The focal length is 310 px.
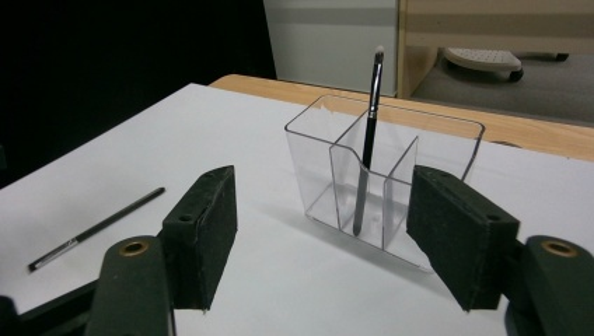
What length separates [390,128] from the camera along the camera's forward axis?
242mm

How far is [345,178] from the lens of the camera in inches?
8.88

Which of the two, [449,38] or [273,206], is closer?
[273,206]

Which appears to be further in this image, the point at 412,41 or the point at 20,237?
the point at 412,41

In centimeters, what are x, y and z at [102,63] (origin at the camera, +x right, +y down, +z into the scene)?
(-69.2, -37.2, 108.1)

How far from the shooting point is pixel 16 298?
278 mm

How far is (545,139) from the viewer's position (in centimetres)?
35.2

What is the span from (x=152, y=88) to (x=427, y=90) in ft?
4.445

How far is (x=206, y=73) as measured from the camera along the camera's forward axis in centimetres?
147.3

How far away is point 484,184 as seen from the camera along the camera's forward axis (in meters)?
0.290

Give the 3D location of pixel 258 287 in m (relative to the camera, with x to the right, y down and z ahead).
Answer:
(-0.031, 0.098, 0.247)

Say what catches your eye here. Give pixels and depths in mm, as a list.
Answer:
- organizer (378,182): 206 mm

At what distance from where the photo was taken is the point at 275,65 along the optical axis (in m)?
1.785

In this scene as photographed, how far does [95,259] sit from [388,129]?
30.4 cm

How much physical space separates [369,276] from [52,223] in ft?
1.184

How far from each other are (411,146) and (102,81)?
3.961ft

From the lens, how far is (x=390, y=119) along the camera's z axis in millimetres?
239

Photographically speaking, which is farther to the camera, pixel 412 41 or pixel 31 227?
pixel 412 41
